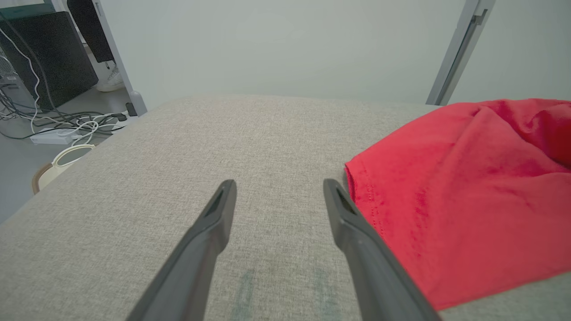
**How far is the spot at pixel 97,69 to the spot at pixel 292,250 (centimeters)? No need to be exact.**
190 cm.

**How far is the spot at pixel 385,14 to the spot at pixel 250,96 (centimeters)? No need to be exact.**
40 cm.

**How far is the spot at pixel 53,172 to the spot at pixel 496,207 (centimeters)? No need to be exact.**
90 cm.

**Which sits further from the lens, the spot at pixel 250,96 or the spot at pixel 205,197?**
The spot at pixel 250,96.

